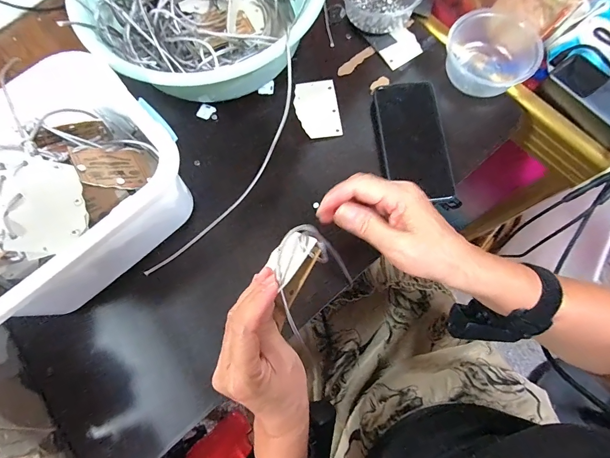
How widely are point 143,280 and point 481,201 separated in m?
0.71

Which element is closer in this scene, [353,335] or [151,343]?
[151,343]

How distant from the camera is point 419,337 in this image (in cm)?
51.6

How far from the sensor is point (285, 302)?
0.875 ft

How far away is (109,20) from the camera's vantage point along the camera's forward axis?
42.4 centimetres

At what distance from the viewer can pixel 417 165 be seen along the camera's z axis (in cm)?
41.2

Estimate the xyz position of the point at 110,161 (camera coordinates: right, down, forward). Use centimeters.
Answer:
(-20.5, -7.1, 35.1)

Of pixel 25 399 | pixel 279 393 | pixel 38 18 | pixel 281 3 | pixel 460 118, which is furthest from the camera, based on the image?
pixel 38 18

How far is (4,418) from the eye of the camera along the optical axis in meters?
0.29

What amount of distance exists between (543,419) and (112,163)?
60.8cm

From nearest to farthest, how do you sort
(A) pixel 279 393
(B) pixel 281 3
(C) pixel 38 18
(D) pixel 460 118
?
(A) pixel 279 393 < (D) pixel 460 118 < (B) pixel 281 3 < (C) pixel 38 18

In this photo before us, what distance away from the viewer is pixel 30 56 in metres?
0.56

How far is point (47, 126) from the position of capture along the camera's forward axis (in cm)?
33.1

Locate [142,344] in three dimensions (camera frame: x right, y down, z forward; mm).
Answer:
(-189, 135, 374)

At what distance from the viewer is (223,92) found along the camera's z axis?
0.44 metres

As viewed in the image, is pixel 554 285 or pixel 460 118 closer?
pixel 554 285

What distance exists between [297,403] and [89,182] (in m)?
0.28

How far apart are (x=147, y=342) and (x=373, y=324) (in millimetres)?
339

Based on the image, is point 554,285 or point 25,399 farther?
point 25,399

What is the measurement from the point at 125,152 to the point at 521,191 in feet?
2.33

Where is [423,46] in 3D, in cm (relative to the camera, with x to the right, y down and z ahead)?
(16.4, -25.2, 47.6)

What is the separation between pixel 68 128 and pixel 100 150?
4.1 centimetres

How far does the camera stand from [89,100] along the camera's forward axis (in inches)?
14.67
